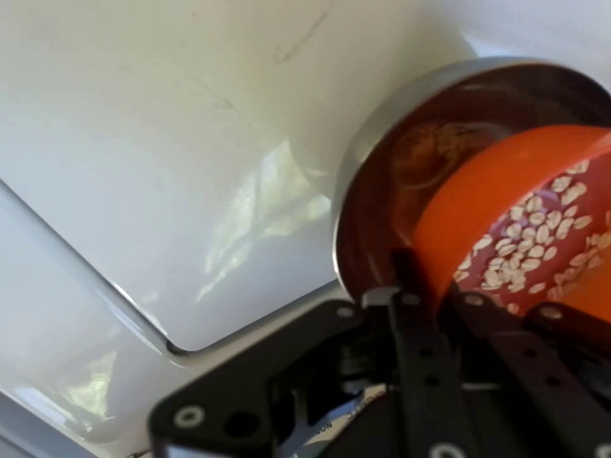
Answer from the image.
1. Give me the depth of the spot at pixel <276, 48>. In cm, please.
About 19.0 centimeters
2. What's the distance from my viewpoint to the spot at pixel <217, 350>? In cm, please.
About 27.4 centimeters
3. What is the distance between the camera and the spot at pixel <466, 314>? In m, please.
About 0.119 meters
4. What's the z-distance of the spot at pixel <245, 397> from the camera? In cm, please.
About 9.0 centimeters
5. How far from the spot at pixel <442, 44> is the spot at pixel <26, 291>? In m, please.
About 0.226 meters
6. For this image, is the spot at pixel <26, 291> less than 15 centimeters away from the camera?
No
